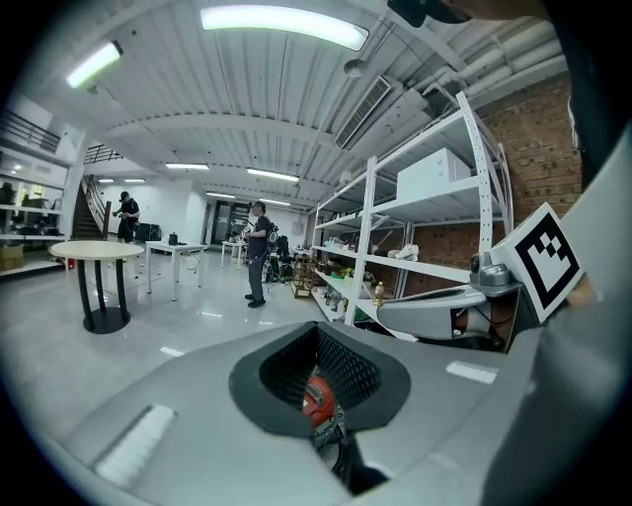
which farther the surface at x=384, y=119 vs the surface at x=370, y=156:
surface at x=370, y=156
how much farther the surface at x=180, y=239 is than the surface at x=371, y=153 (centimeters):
209
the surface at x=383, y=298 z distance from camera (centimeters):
142
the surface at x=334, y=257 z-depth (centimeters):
334
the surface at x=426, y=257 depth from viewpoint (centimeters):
131
